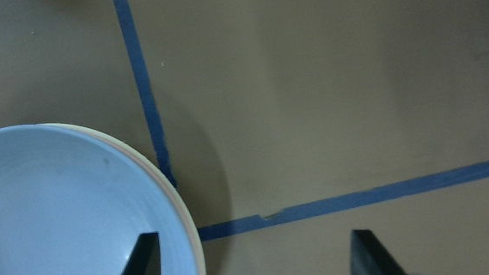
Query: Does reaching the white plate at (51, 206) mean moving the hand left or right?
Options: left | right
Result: left
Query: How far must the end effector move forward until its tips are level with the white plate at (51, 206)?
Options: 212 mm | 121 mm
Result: 121 mm
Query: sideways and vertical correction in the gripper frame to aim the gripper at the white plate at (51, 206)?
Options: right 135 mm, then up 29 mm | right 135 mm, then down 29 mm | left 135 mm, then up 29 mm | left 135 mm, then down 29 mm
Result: left 135 mm, then down 29 mm
